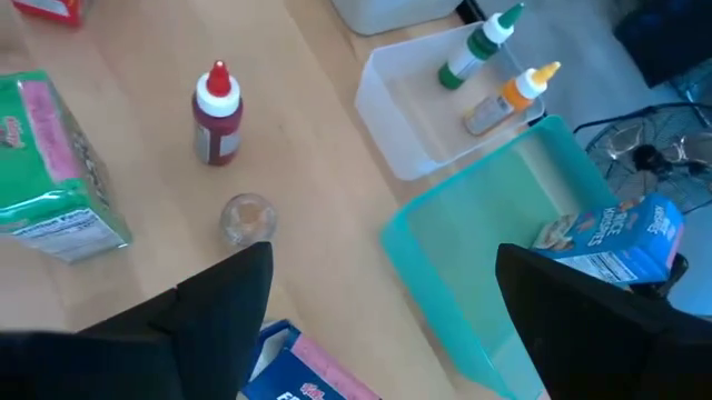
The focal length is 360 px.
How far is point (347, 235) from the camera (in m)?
0.344
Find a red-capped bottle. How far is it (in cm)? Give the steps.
Location: (218, 106)
Edge pixels: (194, 113), (241, 113)
Size in the image = 241 - 194 = 47 px
Physical size ≈ 3.2 cm
Depth = focal length · physical size / size in the image = 360 · 3.2 / 47 = 24.5 cm
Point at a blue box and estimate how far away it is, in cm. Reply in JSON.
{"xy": [616, 242], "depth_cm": 31.8}
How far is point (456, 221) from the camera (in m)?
0.393
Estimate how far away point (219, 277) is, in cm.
8.0
